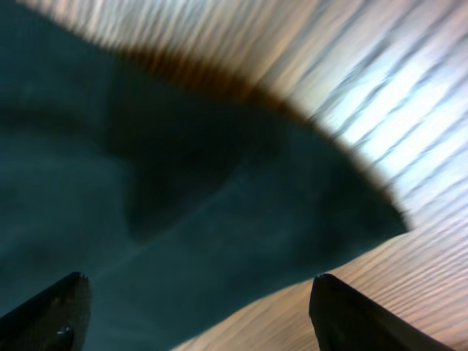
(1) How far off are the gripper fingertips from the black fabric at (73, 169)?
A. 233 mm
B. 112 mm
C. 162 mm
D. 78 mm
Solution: D. 78 mm
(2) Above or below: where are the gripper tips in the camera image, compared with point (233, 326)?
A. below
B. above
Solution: B. above
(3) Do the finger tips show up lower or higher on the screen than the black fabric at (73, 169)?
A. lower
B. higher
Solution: A. lower
